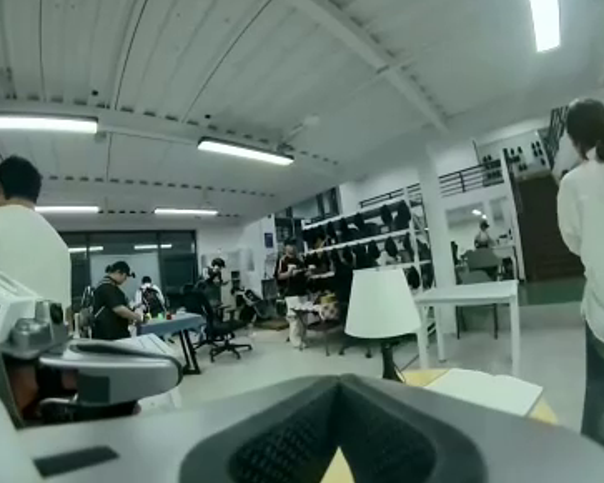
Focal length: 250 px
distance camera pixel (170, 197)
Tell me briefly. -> Around 14.9ft.
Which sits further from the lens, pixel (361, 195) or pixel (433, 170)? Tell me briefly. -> Pixel (361, 195), it's more distant.
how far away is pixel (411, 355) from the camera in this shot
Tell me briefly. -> Roughly 8.1ft.
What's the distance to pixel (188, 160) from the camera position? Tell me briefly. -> It's about 11.7ft away.
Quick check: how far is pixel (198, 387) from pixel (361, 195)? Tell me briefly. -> I get 17.4ft.
